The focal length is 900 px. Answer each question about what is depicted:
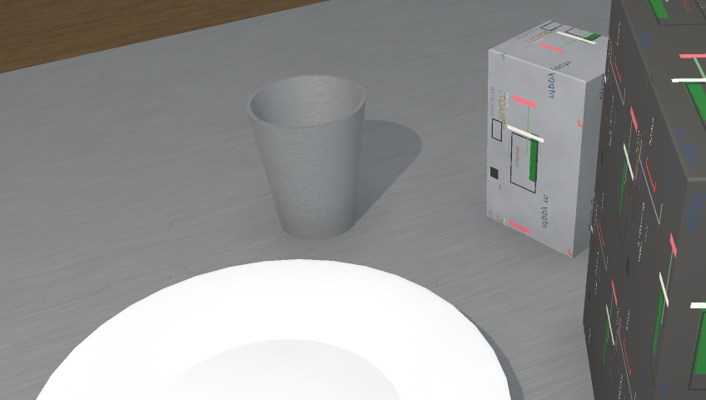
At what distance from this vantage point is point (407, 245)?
0.607m

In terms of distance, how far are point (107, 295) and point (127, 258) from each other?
40 mm

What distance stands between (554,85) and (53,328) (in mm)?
342

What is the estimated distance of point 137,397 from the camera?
19.48 inches

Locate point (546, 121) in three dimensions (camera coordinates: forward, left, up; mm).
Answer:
(548, -119, 48)

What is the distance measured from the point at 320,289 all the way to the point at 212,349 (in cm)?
7.4

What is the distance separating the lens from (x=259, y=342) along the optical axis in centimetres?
53.0

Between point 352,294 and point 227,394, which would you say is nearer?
point 227,394

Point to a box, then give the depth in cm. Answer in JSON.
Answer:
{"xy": [545, 133], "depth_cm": 55.3}

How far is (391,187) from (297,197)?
99 millimetres

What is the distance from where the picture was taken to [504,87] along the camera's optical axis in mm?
563

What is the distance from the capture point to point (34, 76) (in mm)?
889

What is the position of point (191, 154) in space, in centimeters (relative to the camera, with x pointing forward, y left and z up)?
(73.4, 13.3, 3.7)

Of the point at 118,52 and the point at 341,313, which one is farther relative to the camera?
the point at 118,52

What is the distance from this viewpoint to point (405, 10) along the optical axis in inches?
38.02

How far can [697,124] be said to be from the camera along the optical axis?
0.977 feet

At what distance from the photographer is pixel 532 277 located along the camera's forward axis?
1.866ft

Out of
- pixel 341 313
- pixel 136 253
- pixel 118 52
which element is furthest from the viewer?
pixel 118 52
